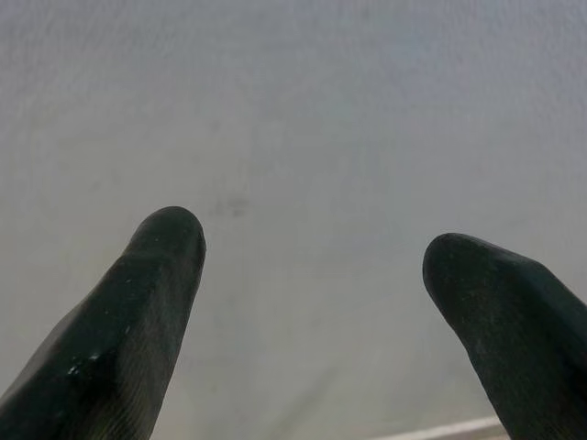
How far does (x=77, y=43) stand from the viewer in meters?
0.164

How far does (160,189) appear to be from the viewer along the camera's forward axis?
22.1 centimetres

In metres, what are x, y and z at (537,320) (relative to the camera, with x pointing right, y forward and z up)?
(0.042, 0.065, -0.018)

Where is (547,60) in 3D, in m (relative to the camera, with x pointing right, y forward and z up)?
(0.141, 0.208, 0.088)

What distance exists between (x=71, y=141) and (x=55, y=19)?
5.8cm

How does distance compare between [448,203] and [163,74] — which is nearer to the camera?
[163,74]

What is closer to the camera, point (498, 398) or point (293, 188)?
point (498, 398)

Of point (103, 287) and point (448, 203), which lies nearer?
point (103, 287)

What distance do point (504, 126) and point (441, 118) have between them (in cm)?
4.6

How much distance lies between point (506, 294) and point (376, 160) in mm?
171

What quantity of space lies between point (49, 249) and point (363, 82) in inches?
8.51

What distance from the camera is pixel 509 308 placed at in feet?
0.235

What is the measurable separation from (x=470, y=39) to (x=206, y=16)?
0.134m

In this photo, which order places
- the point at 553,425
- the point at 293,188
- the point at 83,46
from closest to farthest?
the point at 553,425
the point at 83,46
the point at 293,188

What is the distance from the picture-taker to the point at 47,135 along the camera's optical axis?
0.614 feet

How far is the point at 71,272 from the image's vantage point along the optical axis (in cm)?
24.8

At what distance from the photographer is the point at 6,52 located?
6.36 inches

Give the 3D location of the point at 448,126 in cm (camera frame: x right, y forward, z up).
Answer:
(9.2, 22.6, 5.6)

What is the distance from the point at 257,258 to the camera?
0.274 m

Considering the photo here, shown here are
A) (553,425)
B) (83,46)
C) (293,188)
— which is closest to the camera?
(553,425)

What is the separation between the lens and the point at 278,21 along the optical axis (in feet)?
0.564

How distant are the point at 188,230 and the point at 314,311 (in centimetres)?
25.3

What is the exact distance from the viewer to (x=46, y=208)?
214 millimetres
